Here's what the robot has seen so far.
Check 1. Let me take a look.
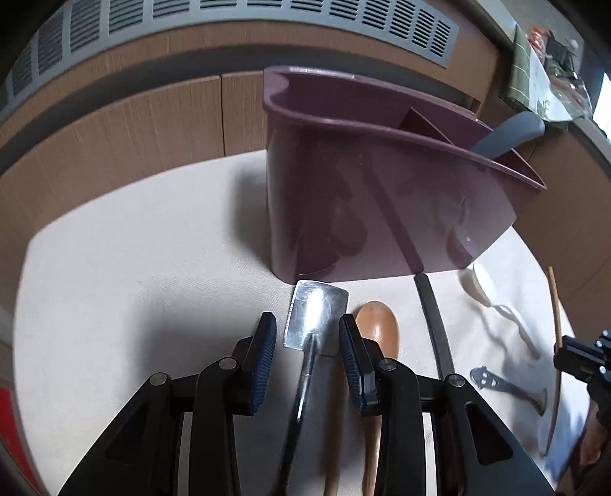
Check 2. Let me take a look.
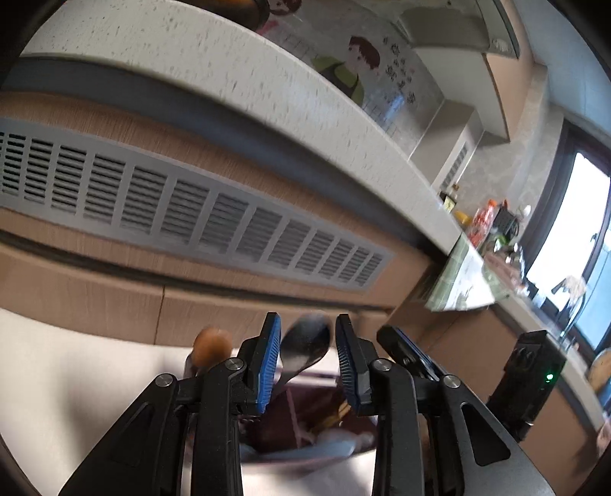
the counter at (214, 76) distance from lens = 106 millimeters
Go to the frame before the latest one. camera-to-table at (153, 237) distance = 151 millimeters
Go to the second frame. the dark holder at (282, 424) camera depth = 173 millimeters
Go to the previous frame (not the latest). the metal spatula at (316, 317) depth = 132 millimeters
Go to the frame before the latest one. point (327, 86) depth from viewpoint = 108 millimeters
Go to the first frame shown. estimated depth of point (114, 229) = 149 millimeters
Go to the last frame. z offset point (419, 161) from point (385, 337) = 768 millimeters
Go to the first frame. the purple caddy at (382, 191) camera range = 88 millimeters
